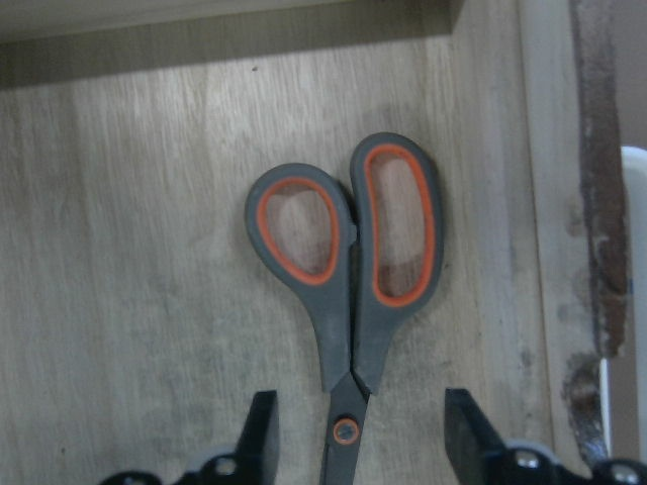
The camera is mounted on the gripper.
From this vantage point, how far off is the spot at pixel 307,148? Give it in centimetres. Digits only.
18.8

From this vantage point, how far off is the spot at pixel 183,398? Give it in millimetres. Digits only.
195

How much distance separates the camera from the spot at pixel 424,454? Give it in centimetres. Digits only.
20.2

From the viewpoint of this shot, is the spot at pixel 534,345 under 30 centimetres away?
Yes.

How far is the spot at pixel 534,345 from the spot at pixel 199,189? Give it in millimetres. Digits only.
136

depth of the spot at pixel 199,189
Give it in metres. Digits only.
0.188

